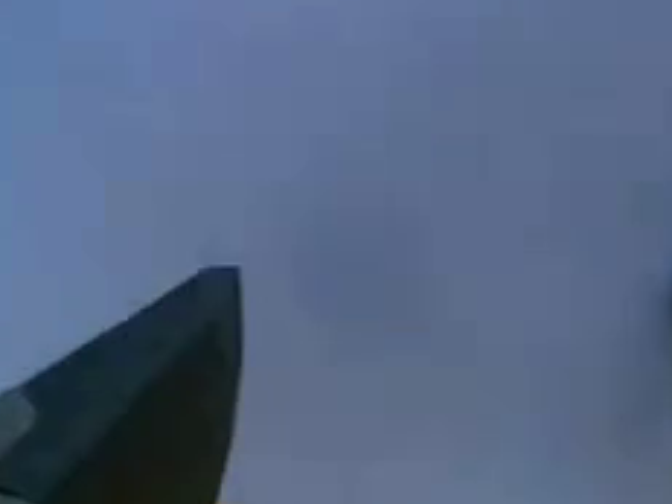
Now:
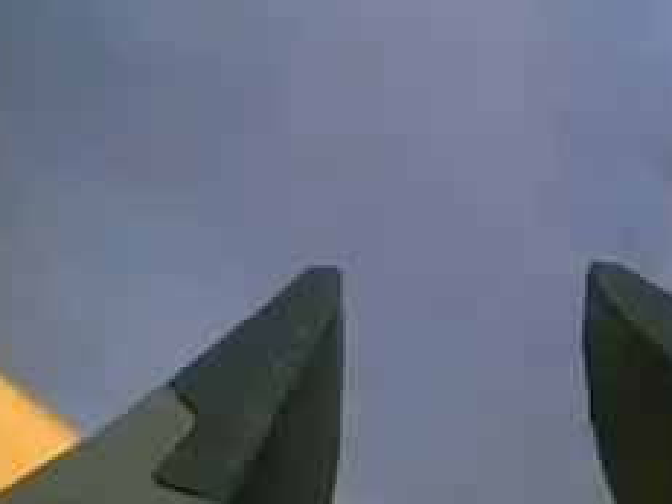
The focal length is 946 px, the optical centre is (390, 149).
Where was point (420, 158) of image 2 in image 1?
out of view
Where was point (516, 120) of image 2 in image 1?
out of view
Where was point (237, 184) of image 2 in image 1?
out of view
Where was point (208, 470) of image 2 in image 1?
on the gripper
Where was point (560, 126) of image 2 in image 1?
out of view
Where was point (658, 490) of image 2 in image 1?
on the gripper
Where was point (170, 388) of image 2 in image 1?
on the gripper
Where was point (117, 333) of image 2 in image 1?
out of view
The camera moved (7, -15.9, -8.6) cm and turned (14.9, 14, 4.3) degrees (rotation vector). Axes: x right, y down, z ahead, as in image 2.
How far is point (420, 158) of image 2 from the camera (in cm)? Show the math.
In image 1: out of view, so can't triangulate
Depth ~ 18.5 cm
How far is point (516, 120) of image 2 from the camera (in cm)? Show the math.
In image 1: out of view, so can't triangulate
Depth ~ 17.6 cm
